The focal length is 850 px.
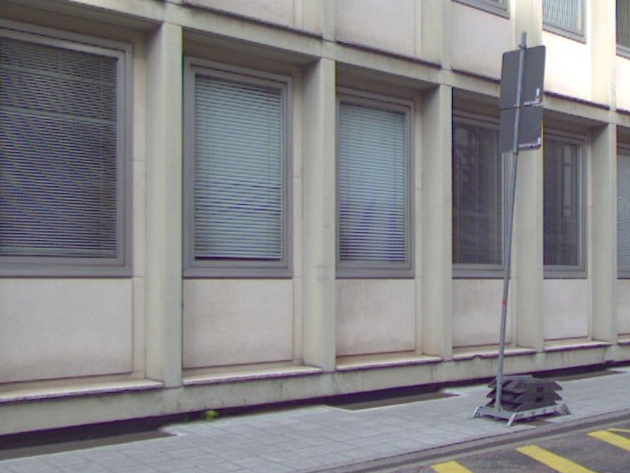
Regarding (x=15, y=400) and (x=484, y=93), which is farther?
(x=484, y=93)

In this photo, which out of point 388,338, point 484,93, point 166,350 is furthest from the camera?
point 484,93

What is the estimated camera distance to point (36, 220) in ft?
27.0

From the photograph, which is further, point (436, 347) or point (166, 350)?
point (436, 347)

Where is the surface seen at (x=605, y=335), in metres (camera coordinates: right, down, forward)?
(4.71, 1.54, 13.26)

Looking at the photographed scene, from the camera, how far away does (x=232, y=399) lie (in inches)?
352

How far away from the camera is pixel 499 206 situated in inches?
487

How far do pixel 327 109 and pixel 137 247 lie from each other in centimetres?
266

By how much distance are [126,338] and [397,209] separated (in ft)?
12.9

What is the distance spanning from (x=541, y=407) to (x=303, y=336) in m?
2.85

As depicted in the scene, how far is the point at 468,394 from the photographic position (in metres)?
10.2

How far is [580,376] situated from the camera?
38.9 ft

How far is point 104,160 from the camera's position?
926cm

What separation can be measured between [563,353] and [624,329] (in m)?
2.21

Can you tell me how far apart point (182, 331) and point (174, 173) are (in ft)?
5.01

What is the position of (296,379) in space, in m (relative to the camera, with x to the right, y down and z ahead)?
(-0.20, 1.53, 9.42)

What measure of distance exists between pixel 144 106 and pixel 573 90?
24.1 ft

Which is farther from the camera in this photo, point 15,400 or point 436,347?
point 436,347

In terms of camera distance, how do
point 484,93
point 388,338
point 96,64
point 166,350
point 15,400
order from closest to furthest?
point 15,400 < point 166,350 < point 96,64 < point 388,338 < point 484,93

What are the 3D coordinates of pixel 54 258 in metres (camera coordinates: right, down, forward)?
(-2.42, 0.21, 8.25)

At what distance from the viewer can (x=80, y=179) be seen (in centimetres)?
1043

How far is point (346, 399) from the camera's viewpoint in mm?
10044

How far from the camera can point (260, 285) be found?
9.56 metres
